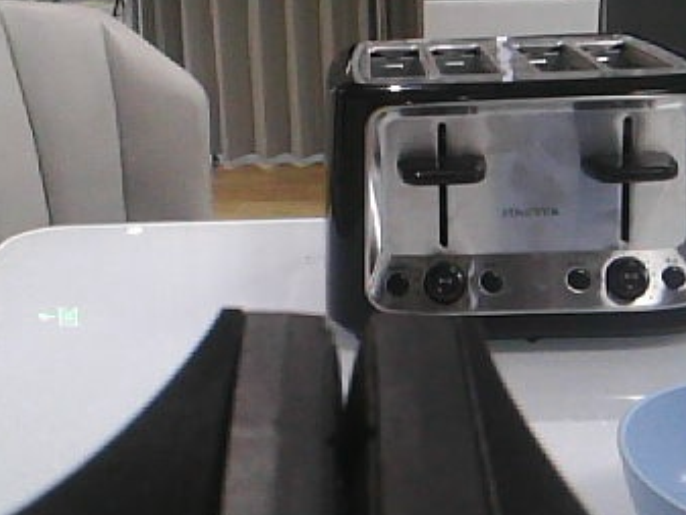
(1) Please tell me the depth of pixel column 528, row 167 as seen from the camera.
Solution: about 62.3cm
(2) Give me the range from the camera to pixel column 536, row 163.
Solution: about 62.2cm
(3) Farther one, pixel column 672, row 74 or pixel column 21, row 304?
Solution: pixel column 21, row 304
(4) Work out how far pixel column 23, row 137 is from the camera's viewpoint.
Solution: about 154.6cm
